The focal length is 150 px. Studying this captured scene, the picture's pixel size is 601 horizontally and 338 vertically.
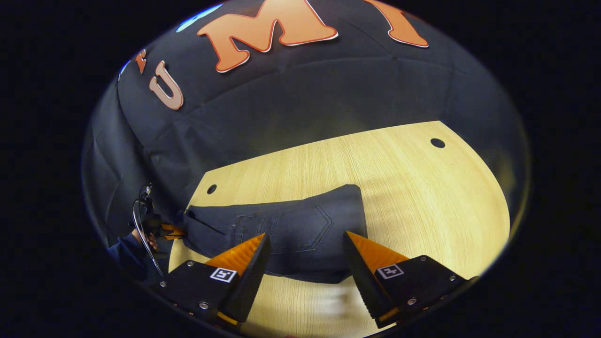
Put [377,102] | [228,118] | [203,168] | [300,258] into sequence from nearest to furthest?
[300,258] → [377,102] → [228,118] → [203,168]

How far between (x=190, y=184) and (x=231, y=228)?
2.707 ft

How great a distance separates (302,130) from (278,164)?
0.152 m

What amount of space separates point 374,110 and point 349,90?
0.117 m

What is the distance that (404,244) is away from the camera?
19.7cm

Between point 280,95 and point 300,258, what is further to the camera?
point 280,95

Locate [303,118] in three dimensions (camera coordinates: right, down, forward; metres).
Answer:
(0.006, -0.194, 0.447)

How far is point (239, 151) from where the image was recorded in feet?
1.961

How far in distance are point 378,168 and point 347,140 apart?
0.178 metres

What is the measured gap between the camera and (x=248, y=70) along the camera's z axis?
0.309 m

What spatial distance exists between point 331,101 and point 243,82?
269 mm

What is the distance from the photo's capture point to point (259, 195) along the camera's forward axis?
1.383 ft

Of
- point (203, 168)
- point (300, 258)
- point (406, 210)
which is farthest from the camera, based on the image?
point (203, 168)

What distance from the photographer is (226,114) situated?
1.453ft

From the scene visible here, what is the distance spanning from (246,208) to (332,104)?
16.18 inches

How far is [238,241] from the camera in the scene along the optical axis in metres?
0.251

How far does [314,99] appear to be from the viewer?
38.7cm

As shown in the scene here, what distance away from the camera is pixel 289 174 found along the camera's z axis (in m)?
0.447

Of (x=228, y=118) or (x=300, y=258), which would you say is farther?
(x=228, y=118)

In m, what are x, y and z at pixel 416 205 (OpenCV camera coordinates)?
(0.240, 0.077, 0.242)

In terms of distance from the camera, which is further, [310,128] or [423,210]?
[310,128]

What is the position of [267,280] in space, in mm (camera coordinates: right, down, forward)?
(-68, 243, 219)

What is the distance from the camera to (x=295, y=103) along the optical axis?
0.401m
